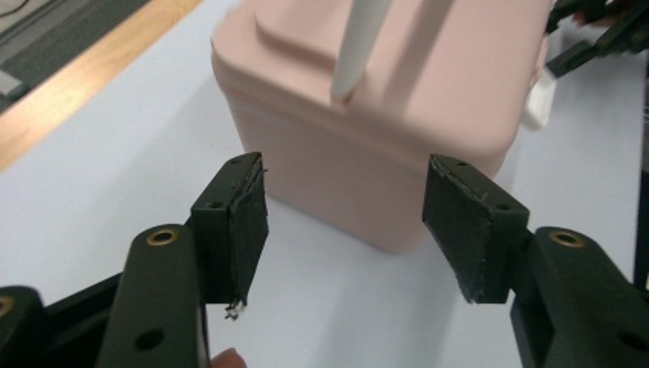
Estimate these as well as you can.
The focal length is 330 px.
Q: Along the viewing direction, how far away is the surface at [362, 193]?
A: 202 millimeters
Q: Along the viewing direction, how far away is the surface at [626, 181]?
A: 309 millimeters
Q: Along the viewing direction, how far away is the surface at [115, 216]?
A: 271 millimeters
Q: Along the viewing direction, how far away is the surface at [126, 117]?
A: 319 millimeters
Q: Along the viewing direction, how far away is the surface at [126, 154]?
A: 300 millimeters
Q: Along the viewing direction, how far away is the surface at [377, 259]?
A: 263 millimeters
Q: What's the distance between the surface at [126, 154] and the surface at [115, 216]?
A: 62 millimeters
